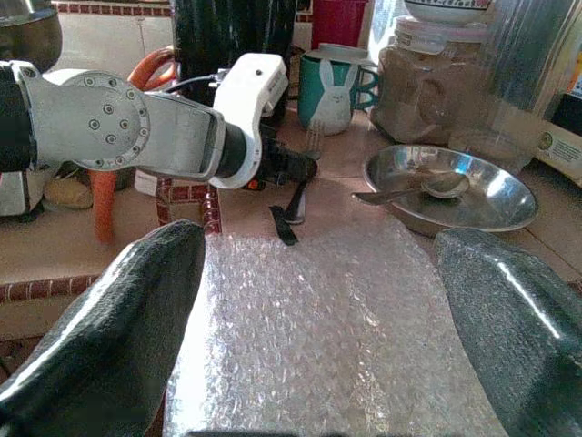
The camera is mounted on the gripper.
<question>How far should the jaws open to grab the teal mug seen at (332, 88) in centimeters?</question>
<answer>11.4</answer>
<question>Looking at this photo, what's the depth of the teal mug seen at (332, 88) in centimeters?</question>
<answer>46.9</answer>
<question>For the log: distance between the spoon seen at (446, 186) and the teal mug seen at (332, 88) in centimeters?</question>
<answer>19.3</answer>
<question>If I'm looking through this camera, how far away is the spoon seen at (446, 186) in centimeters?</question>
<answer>38.3</answer>
